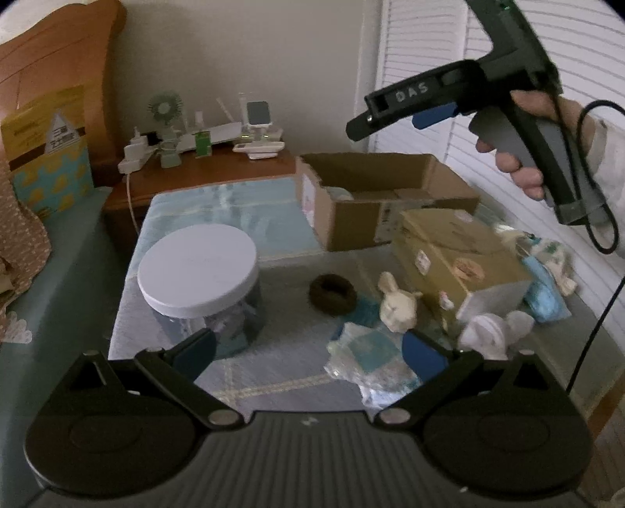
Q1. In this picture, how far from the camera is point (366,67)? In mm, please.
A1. 832 mm, roughly.

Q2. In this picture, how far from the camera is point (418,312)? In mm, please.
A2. 265 mm, roughly.

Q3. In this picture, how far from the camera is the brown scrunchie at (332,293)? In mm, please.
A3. 276 mm, roughly.

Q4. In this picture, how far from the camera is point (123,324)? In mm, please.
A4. 239 mm, roughly.

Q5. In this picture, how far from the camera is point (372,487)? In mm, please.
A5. 38 mm, roughly.

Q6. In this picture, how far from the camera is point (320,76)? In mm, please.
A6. 844 mm, roughly.

